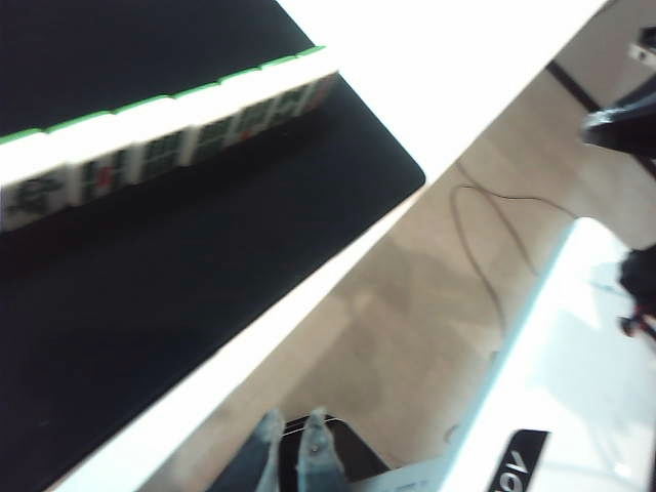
What depth does the camera see pixel (267, 190) at (mm)? Tell me briefly.
About 312 millimetres.
Depth reading at pixel (110, 448) (mm)? Tell me briefly.
Maybe 213 millimetres.
What is the direct line distance between pixel (267, 190) and pixel (222, 304) (mm)? Tell me briefly.
88 millimetres
whether pixel (123, 387) is farther from the viewer than pixel (71, 24)
no
Next: pixel (69, 239) or pixel (581, 362), which is closer to the camera? Tell me briefly.
Pixel (69, 239) is closest.
What is the depth value of pixel (222, 304) (mm)? Tell me briefly.
I'd estimate 263 millimetres.
